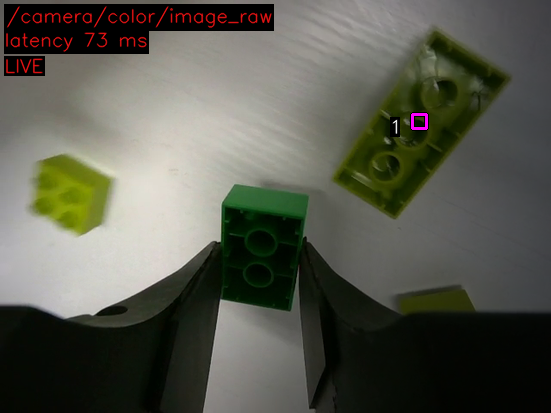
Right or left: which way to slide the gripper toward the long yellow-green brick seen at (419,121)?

Right, no doubt.

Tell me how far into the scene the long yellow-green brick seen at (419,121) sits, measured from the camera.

The depth is 5.0 inches.

